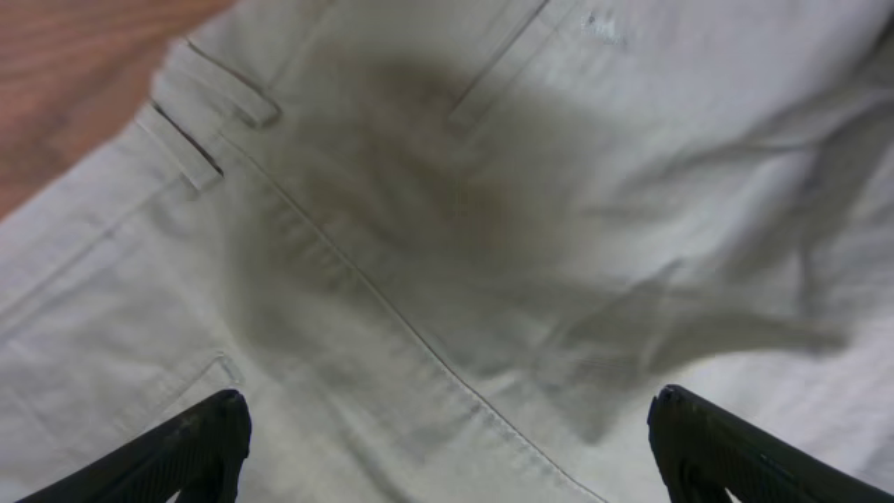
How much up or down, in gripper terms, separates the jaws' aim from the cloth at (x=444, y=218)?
Up: 0.002 m.
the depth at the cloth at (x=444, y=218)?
0.187 m.
